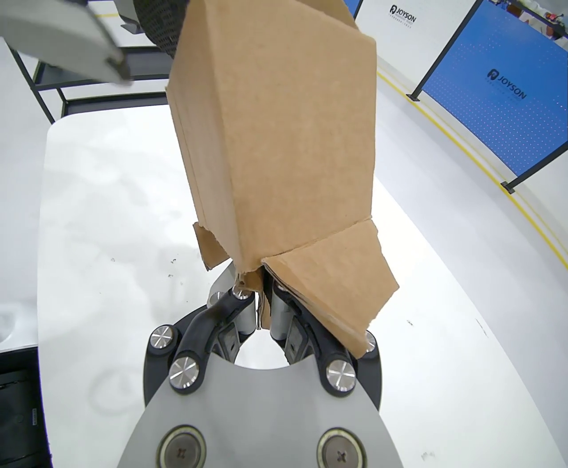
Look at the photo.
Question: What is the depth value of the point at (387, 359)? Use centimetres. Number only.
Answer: 27.4

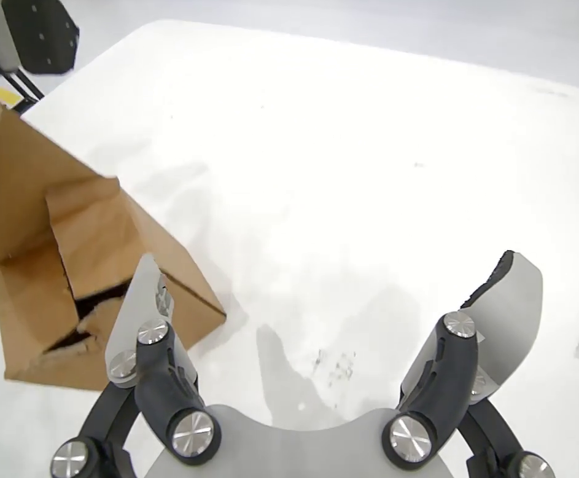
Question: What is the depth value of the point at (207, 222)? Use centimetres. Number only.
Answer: 25.6

